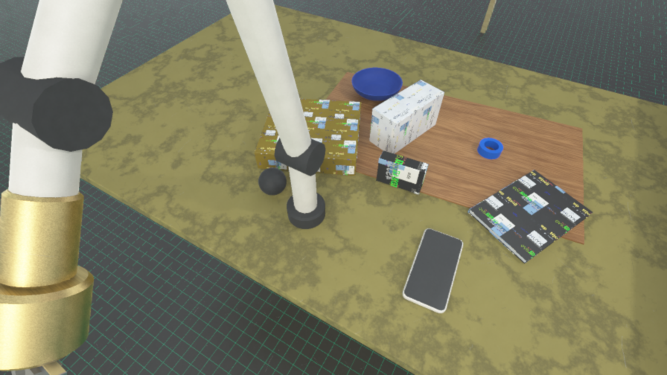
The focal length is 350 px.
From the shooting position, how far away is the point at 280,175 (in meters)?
0.69

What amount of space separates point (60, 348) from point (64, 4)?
0.26 meters

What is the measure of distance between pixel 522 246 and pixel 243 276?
1153 mm

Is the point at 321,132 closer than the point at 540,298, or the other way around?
the point at 540,298

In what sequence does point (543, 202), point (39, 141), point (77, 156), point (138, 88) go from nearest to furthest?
point (39, 141) → point (77, 156) → point (543, 202) → point (138, 88)

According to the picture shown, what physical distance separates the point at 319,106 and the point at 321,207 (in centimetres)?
28.9

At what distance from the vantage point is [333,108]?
0.83m

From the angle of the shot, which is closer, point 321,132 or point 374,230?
point 374,230

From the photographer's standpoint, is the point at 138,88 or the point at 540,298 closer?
the point at 540,298

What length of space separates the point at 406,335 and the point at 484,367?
0.12 meters

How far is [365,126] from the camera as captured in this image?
859mm

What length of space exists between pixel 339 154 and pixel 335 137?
54mm

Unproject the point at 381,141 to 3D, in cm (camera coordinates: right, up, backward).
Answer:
(10.9, 10.4, -79.2)

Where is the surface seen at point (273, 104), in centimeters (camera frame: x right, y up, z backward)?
(-7.5, 10.4, -43.8)

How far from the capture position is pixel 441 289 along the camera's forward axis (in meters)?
0.58

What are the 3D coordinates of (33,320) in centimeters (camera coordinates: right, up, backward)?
(-22.5, -10.0, -26.3)

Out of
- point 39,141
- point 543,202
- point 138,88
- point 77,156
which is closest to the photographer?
point 39,141

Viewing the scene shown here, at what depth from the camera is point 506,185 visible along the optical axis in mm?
735

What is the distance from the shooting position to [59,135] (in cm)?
25.9

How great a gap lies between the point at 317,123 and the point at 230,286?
3.122 ft

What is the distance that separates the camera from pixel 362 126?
2.826 ft

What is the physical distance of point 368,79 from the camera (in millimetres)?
972

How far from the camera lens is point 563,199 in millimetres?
697
